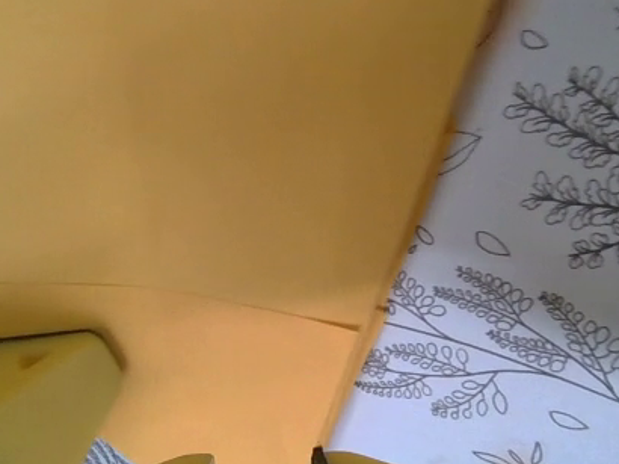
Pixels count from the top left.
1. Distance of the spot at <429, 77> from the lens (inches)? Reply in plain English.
Close to 4.4 inches.
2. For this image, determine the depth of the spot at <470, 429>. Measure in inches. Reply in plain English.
The camera is 5.0 inches from the spot at <470, 429>.
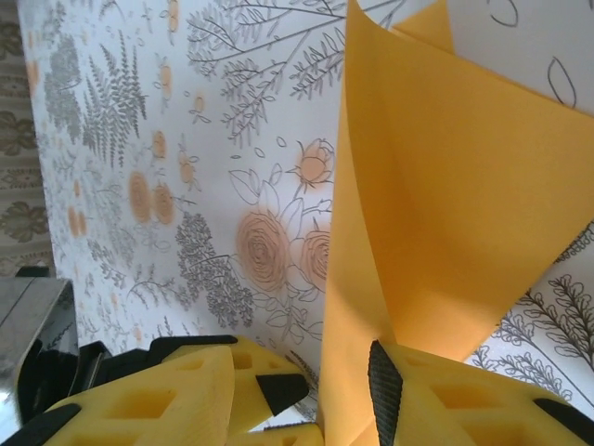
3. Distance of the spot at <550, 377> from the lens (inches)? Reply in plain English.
Close to 3.8 inches.
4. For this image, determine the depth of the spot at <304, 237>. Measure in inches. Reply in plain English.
The camera is 6.1 inches from the spot at <304, 237>.
